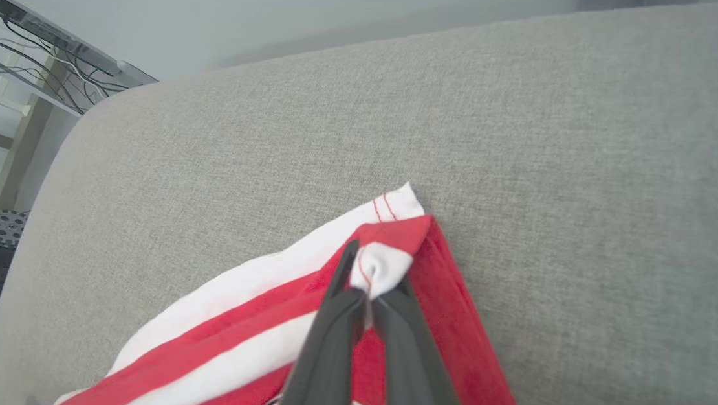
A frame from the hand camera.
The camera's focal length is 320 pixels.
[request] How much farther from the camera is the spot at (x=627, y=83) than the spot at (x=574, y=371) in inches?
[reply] about 1 inch
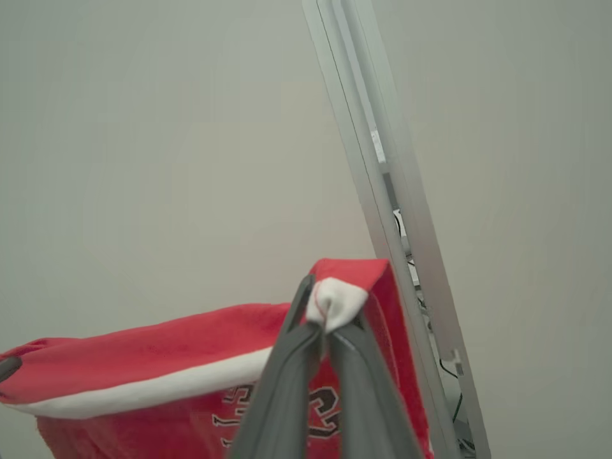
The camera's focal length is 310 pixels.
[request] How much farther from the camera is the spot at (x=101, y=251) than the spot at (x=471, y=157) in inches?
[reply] about 7 inches
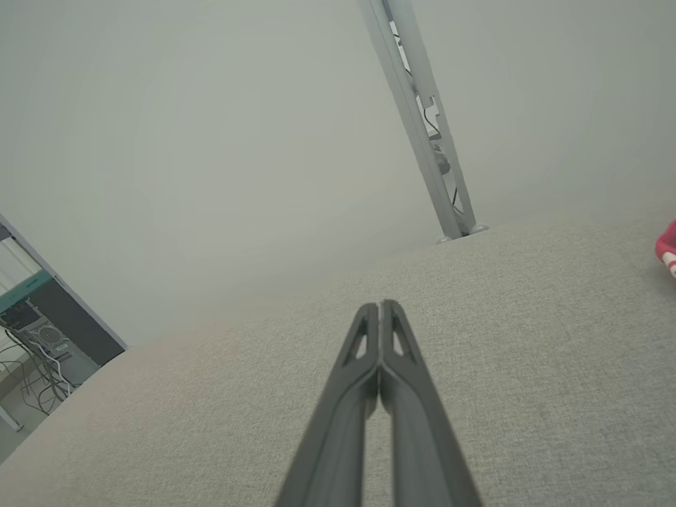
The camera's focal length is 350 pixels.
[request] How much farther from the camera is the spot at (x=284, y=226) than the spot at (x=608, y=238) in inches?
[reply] about 20 inches
